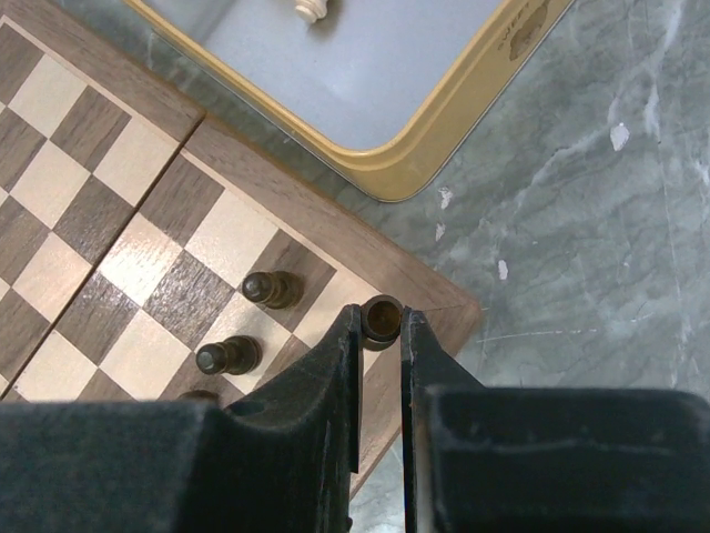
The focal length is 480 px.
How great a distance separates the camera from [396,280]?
7.31 inches

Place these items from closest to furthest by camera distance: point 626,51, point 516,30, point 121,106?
point 516,30, point 626,51, point 121,106

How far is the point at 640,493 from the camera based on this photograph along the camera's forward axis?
28 mm

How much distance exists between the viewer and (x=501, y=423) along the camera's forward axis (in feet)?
0.105

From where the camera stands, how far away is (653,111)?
0.191 metres

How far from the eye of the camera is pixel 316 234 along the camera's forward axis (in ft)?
0.641

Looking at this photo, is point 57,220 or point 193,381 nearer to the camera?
point 193,381

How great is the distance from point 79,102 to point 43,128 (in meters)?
0.021

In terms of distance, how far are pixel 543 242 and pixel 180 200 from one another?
155mm

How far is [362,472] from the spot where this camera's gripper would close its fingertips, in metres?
0.069

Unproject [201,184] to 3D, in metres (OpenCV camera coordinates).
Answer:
(-0.064, -0.034, 0.211)

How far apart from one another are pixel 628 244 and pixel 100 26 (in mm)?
282

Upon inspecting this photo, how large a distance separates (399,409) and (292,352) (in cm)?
4.7

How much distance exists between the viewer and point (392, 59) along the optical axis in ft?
0.733

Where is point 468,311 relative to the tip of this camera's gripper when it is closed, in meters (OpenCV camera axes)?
(0.032, -0.001, 0.029)

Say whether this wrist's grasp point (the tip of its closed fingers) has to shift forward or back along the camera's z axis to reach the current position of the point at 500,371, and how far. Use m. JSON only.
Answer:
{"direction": "forward", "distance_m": 0.046}

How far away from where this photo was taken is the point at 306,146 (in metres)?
0.212

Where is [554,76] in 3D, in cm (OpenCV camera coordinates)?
(8.8, -8.4, 20.3)

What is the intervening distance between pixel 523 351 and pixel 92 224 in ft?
0.633

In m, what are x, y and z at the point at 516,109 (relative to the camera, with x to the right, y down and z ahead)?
(0.072, -0.069, 0.206)

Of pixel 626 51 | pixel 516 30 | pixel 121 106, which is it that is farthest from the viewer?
pixel 121 106

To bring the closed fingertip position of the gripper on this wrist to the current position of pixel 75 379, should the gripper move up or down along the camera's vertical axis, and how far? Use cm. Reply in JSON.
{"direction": "down", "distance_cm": 2.9}

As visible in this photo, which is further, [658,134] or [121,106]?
[121,106]

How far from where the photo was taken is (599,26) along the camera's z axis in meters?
0.201

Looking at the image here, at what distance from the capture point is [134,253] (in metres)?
0.215

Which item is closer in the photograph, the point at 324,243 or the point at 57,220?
the point at 324,243

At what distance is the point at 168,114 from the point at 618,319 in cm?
21.0
